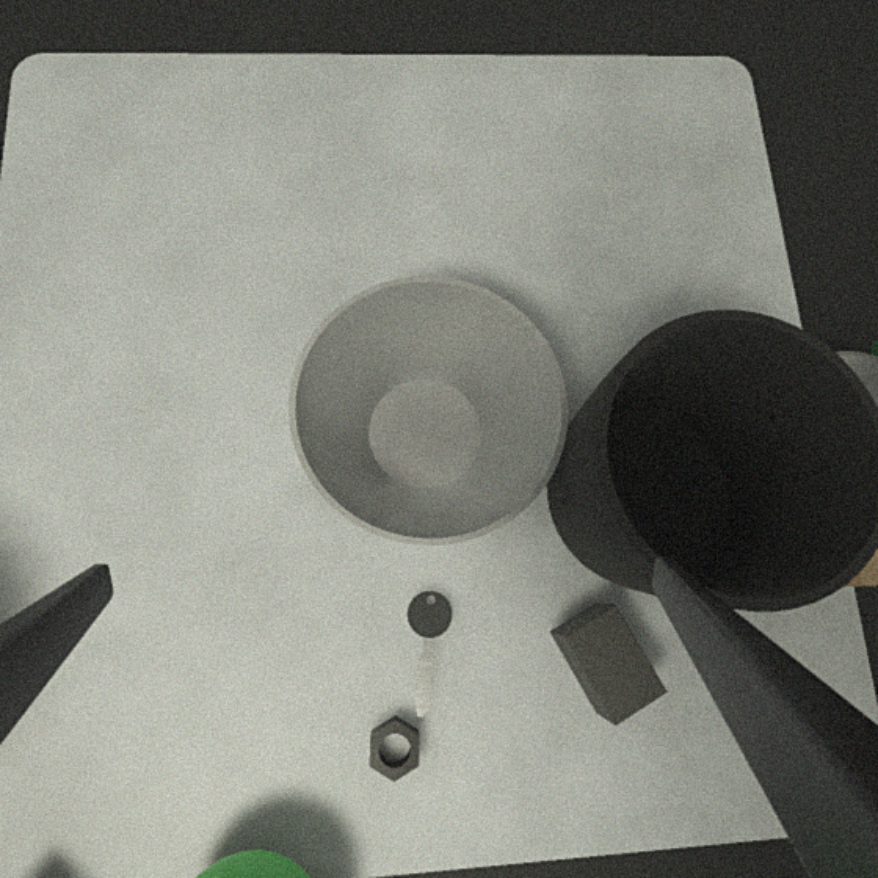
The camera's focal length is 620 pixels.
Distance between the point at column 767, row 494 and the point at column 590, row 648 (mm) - 96 mm
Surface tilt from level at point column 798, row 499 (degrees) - 86 degrees
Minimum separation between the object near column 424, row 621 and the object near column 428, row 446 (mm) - 35 mm
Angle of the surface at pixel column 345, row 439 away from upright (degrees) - 34 degrees
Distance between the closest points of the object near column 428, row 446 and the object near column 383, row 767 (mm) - 76 mm
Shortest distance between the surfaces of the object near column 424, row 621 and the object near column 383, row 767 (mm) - 4 mm
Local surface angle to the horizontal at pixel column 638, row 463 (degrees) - 0 degrees
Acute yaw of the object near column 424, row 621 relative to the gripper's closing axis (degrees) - 75 degrees
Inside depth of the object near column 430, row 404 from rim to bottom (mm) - 45 mm
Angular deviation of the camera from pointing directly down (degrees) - 14 degrees
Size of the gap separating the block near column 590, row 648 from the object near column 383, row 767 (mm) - 67 mm
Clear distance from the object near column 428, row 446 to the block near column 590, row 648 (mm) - 54 mm
